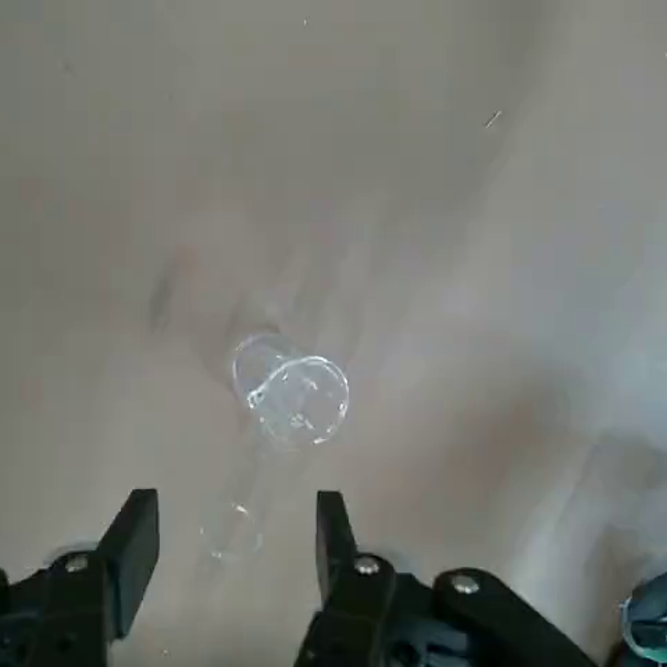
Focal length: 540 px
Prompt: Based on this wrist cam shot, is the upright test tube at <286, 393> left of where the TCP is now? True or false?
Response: false

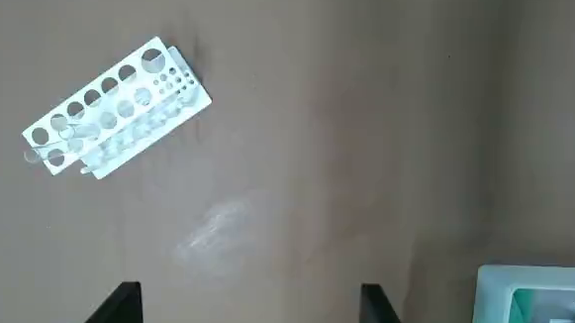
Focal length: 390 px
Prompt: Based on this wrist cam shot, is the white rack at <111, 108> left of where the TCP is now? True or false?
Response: true

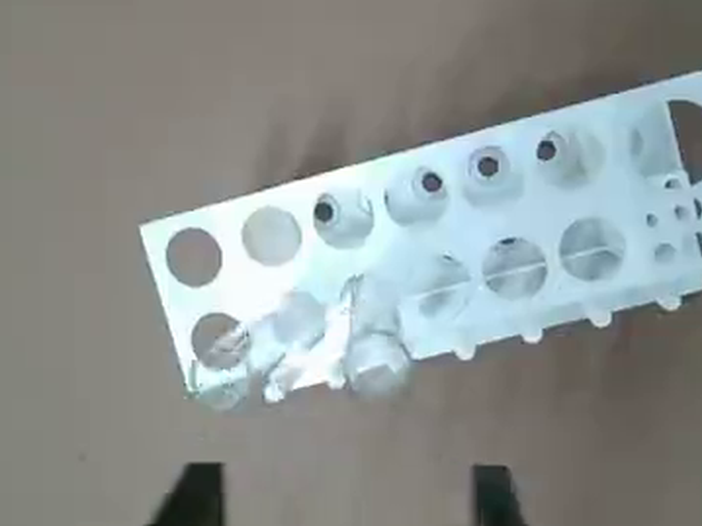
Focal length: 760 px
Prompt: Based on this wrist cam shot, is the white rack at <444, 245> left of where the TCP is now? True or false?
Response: false

